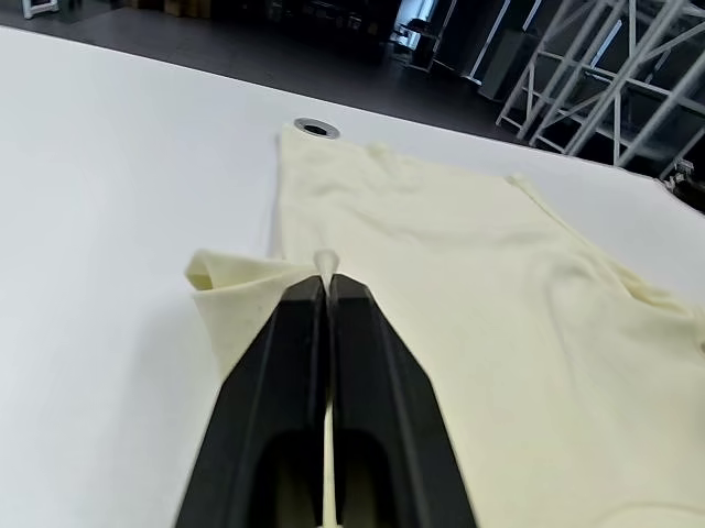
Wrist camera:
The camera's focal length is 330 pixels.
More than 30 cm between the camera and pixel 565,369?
No.
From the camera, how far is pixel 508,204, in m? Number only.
0.410
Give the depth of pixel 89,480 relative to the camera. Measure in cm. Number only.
11.5
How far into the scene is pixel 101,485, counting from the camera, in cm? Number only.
11.5
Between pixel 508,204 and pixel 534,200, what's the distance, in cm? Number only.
5.8
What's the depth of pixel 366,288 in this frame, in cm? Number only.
8.4
